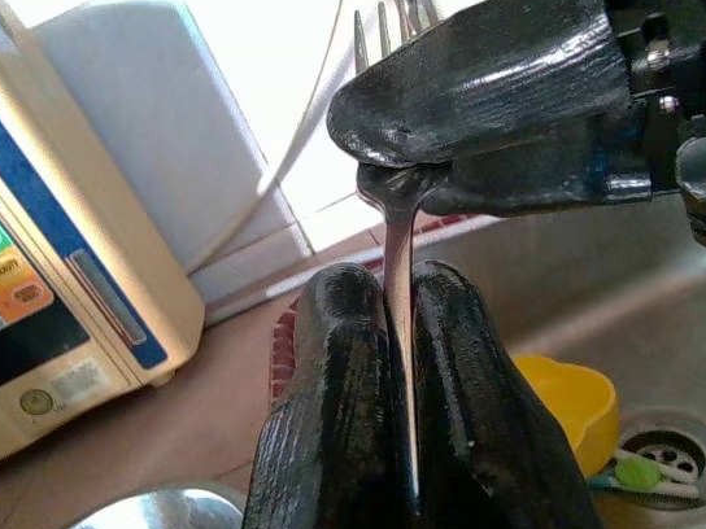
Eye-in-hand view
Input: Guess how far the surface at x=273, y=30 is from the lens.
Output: 45.1 cm
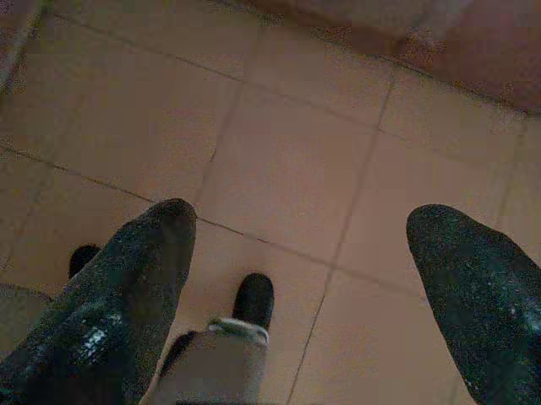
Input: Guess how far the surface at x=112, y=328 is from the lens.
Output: 5.7 cm
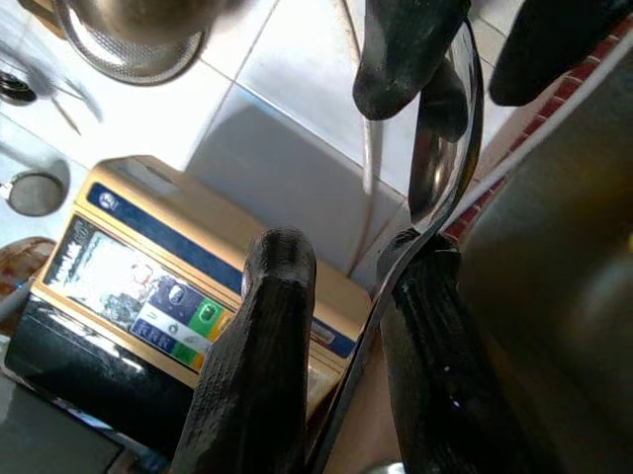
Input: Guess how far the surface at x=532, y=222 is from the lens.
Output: 36.5 cm
